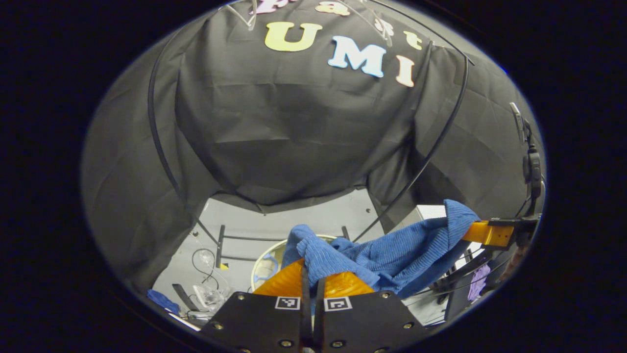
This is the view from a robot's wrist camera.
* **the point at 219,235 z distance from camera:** 33 in
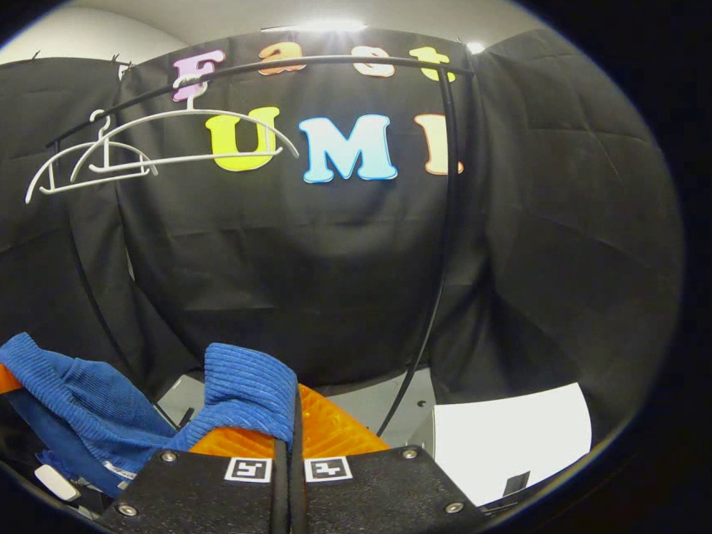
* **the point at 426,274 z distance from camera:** 40 in
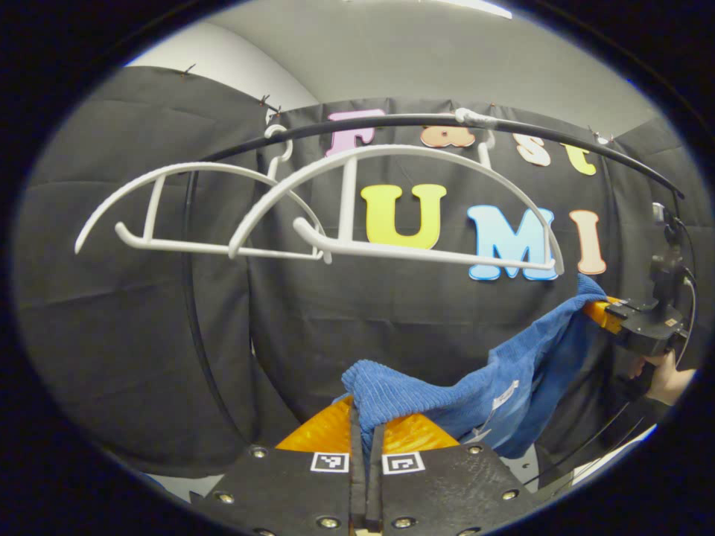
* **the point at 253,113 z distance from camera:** 38 in
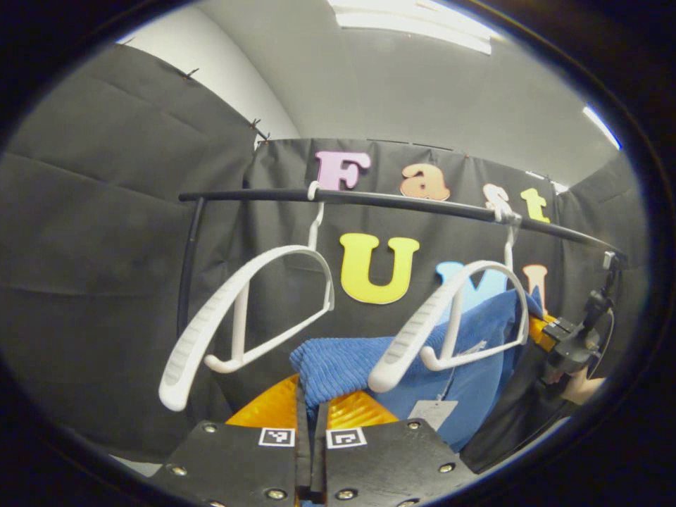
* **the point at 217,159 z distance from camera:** 36 in
